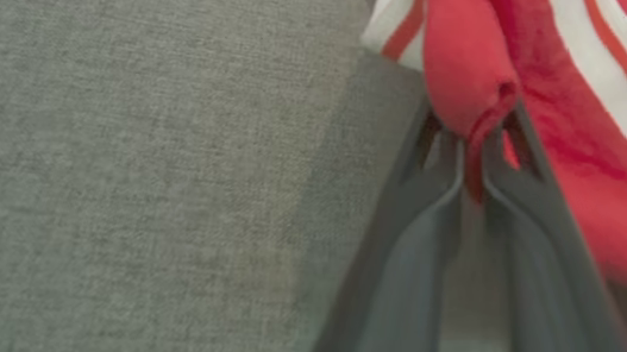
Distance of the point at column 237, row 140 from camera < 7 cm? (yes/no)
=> no
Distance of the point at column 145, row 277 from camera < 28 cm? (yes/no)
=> yes
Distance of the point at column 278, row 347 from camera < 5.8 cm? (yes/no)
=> no
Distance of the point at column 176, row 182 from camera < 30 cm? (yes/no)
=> yes
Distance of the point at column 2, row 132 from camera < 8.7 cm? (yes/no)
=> no
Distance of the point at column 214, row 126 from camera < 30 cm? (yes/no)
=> yes
